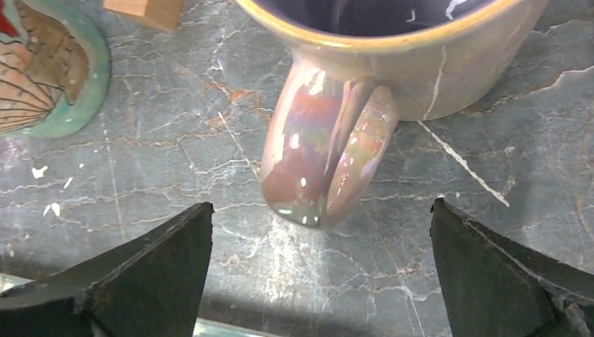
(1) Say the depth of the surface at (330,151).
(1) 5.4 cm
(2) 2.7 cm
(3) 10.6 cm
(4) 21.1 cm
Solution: 3
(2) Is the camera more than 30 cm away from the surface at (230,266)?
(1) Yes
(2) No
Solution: 2
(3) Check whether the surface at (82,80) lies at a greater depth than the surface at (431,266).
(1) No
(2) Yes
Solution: 2
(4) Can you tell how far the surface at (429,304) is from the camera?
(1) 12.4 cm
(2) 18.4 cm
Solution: 2
